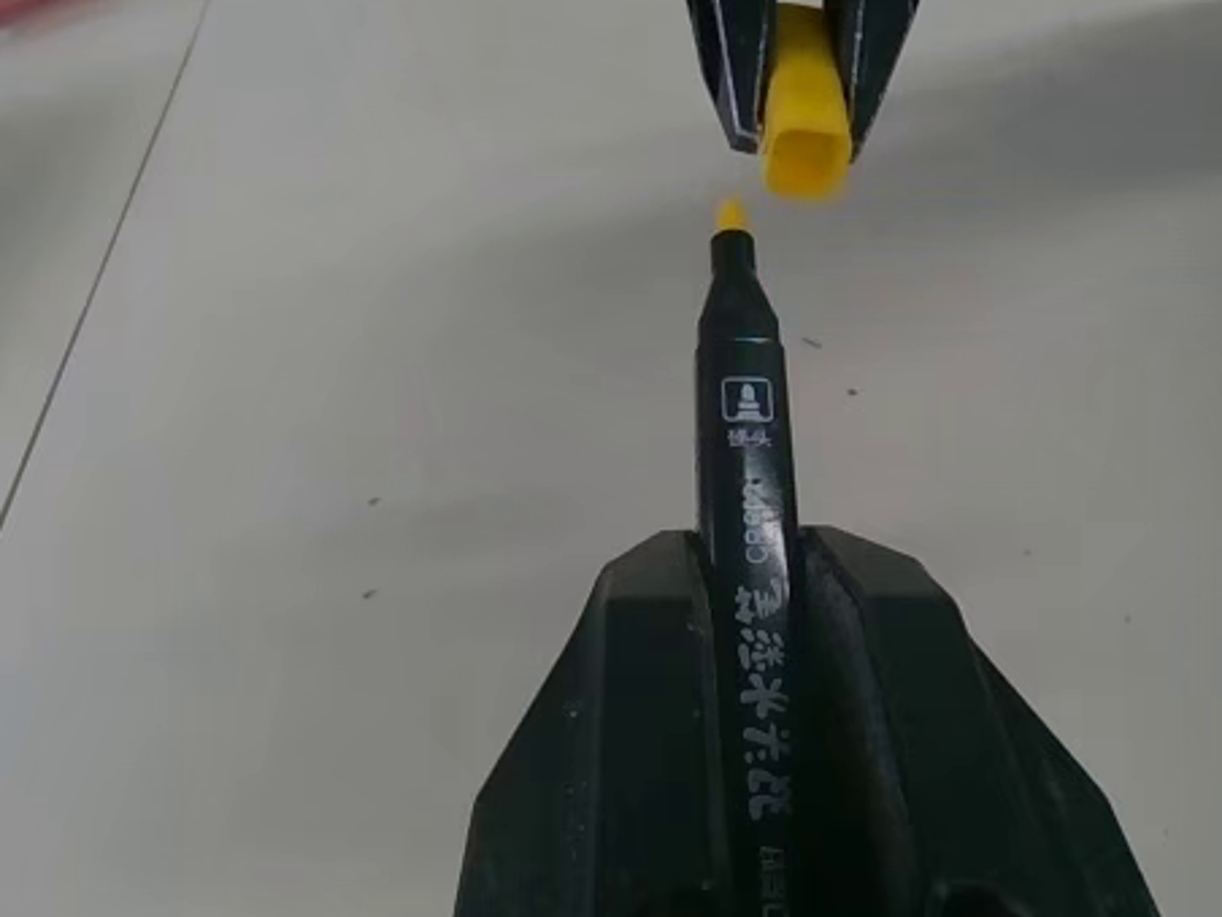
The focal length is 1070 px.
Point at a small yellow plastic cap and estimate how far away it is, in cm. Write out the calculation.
Pixel: (807, 133)
Edges: (766, 101), (844, 101)
Size in the image = 844 - 766 = 78 px
Real size ≈ 1.0 cm
Distance = focal length * real size / size in the image = 1070 * 1.0 / 78 = 13.7 cm
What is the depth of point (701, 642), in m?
0.073
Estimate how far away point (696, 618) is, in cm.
7.5
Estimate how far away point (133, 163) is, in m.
0.375
